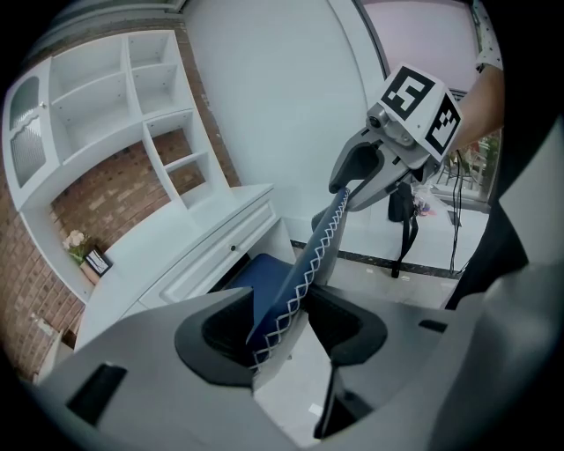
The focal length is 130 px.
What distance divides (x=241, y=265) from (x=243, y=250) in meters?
0.878

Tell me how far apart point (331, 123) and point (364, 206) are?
62.3cm

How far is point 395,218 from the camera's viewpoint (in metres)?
0.625

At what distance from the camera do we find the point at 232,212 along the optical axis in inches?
16.74

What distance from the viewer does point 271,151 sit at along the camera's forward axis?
0.836 metres

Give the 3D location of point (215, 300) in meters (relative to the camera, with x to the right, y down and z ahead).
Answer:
(-0.042, 0.050, 0.074)

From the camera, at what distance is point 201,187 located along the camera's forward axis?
0.823 meters

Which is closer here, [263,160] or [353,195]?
[353,195]

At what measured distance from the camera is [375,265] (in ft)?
2.795

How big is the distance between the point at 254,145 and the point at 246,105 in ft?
0.948

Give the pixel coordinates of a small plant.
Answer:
(77, 242)

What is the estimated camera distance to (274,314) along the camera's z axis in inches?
3.59

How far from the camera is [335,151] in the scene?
0.628m

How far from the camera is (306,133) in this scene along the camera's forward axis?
650mm

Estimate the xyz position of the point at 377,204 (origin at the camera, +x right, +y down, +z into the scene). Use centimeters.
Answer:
(54.1, -10.2, 64.3)

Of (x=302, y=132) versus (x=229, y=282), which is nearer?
(x=302, y=132)

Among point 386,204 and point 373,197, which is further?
point 386,204

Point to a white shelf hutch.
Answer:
[100,99]

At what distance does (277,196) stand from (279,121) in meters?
0.554
